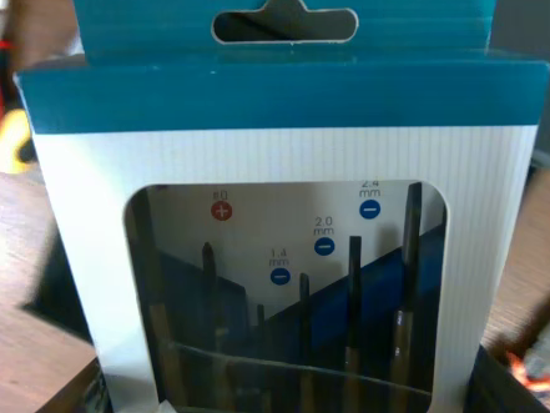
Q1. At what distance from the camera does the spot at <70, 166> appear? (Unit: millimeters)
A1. About 62mm

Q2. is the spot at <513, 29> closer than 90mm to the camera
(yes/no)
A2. No

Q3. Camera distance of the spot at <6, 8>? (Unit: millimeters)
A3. About 278mm

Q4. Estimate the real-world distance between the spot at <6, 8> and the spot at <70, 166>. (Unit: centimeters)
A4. About 29.0cm

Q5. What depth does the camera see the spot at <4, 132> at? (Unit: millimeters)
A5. About 263mm

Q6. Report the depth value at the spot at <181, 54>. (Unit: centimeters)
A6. About 6.3cm

